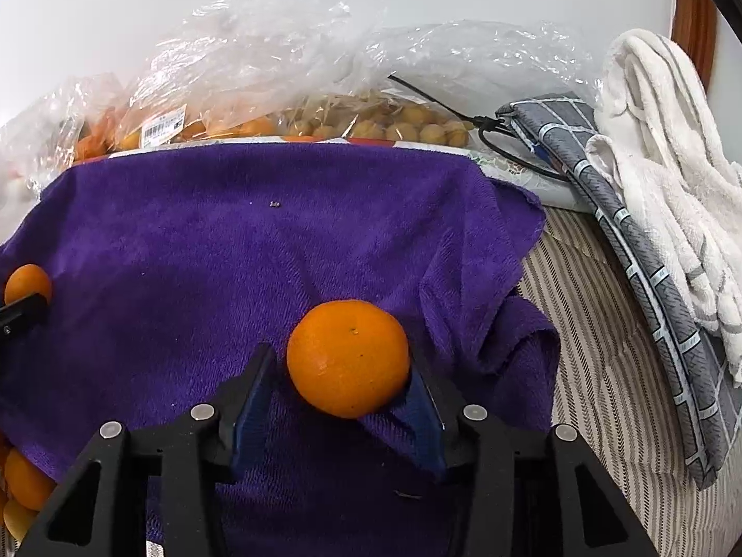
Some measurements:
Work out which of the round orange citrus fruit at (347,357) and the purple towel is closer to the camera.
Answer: the round orange citrus fruit
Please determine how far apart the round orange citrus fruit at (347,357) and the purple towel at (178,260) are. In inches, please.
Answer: 5.0 in
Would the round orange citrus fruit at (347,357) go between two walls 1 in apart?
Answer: no
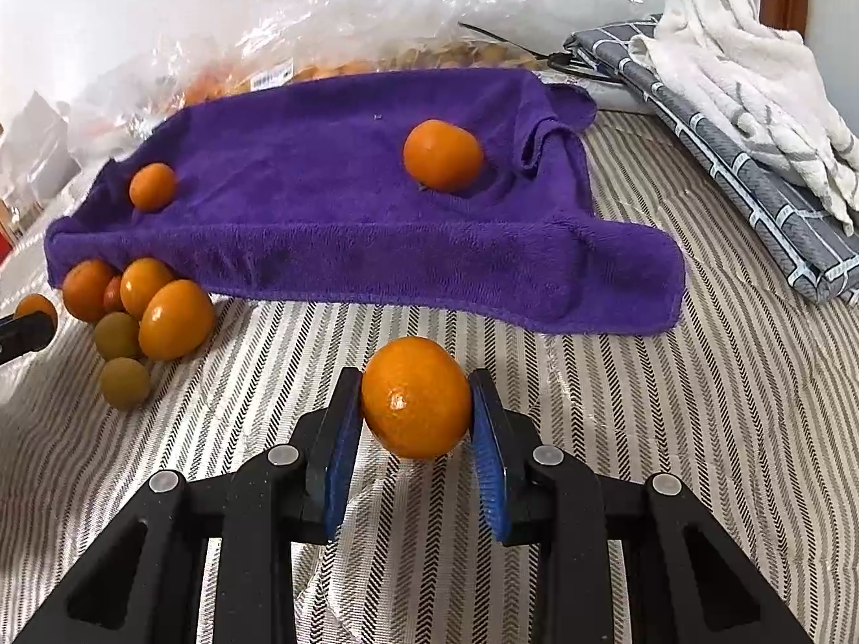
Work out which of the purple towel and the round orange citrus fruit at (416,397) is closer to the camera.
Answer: the round orange citrus fruit
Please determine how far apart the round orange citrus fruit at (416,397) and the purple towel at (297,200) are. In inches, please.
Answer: 6.7 in
